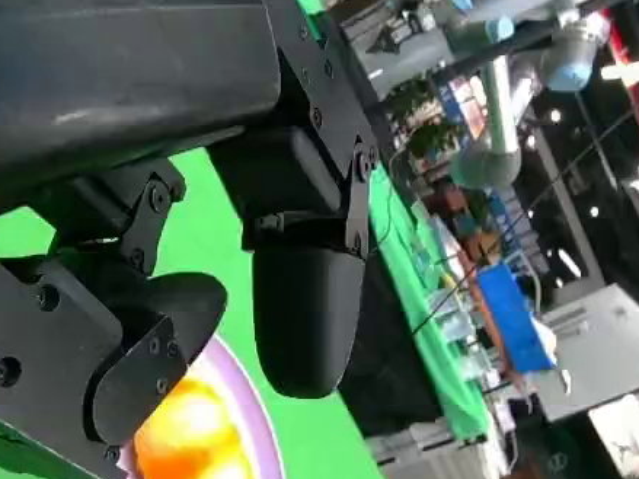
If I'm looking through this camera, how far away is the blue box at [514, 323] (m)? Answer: 1.171 m.
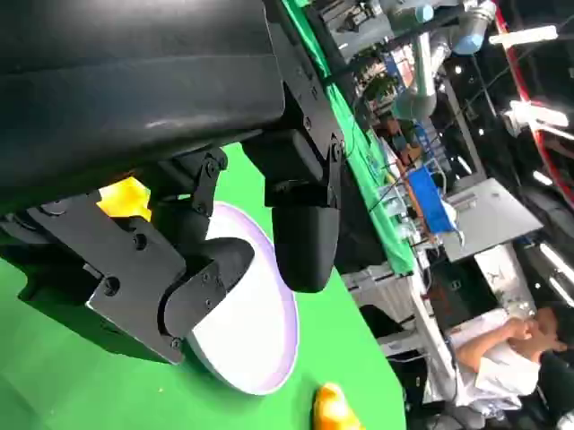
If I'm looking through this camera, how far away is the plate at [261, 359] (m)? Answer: 0.366 m.
